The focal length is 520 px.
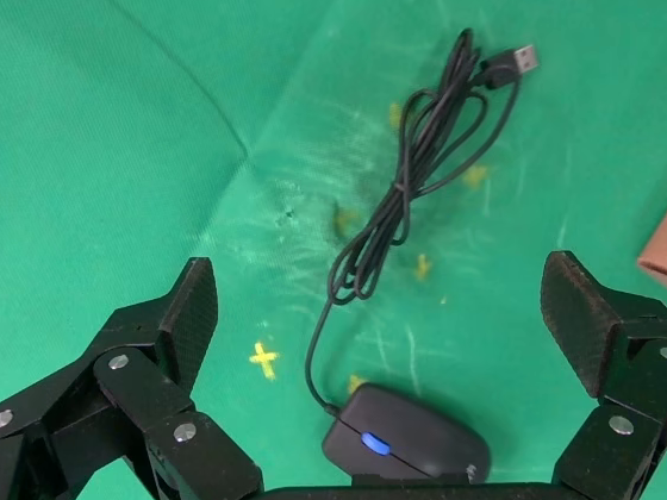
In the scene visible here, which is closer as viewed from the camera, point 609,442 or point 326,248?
point 609,442

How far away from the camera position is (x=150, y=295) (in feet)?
0.83

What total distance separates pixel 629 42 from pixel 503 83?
0.09 metres

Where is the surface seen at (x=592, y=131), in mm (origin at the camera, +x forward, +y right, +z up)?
(288, 147, 67)

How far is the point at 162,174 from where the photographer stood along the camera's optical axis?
23.9 cm

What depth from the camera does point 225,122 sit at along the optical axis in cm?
23.9

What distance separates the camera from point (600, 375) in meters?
0.12

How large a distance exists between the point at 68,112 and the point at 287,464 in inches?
8.60

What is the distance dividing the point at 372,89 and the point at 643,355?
0.614ft

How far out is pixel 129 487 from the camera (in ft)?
0.92

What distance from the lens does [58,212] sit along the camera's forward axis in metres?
0.23

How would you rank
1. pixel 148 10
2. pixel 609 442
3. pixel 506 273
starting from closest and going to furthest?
pixel 609 442 → pixel 148 10 → pixel 506 273

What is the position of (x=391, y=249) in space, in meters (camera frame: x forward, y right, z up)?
(0.280, 0.031, 0.000)

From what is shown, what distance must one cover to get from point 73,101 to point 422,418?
0.803 ft

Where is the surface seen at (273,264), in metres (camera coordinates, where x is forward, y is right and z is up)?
(0.265, -0.030, -0.007)

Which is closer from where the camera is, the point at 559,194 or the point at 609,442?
the point at 609,442

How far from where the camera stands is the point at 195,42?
22.6cm

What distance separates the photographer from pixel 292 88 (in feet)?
0.79

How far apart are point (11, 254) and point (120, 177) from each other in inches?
2.32

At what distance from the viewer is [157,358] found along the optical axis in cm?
10.9

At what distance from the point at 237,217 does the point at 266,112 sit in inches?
2.04

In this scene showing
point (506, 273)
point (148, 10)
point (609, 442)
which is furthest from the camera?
point (506, 273)
